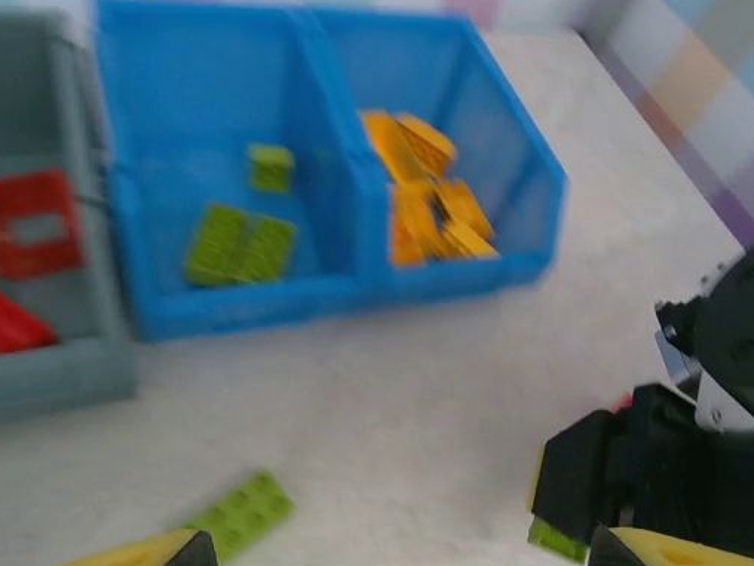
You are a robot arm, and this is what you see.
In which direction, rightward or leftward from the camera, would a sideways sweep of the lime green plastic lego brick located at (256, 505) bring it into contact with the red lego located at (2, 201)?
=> Leftward
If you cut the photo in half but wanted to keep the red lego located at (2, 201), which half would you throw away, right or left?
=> Right
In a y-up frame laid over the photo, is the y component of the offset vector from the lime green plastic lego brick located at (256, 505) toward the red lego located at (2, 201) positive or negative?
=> Positive
